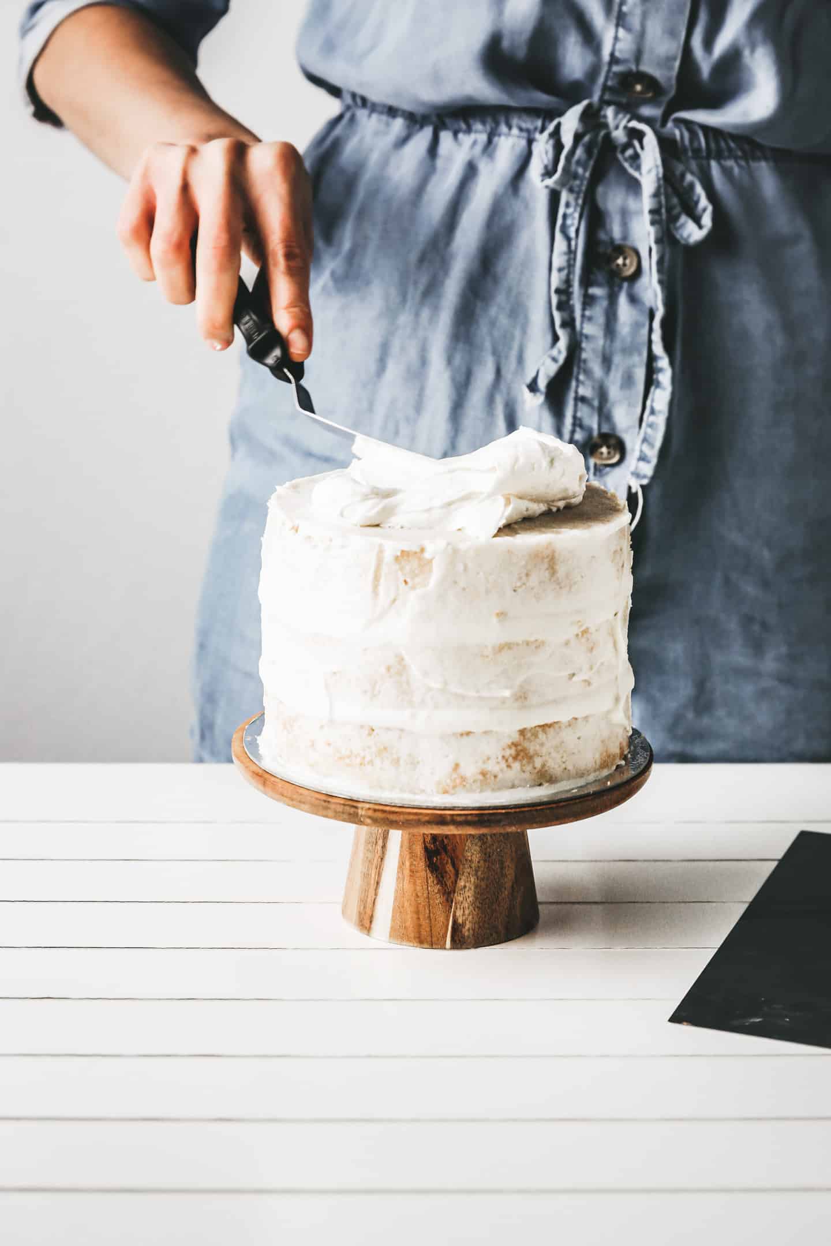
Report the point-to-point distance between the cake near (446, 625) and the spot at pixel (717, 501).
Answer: 12.1 inches
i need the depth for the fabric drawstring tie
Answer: 41.1 inches
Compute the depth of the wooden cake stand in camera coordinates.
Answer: 34.9 inches
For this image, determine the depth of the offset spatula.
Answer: 37.4 inches
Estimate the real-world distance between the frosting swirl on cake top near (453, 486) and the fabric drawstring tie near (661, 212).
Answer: 10.3 inches
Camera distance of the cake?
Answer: 32.8 inches
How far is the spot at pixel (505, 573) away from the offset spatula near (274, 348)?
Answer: 7.3 inches
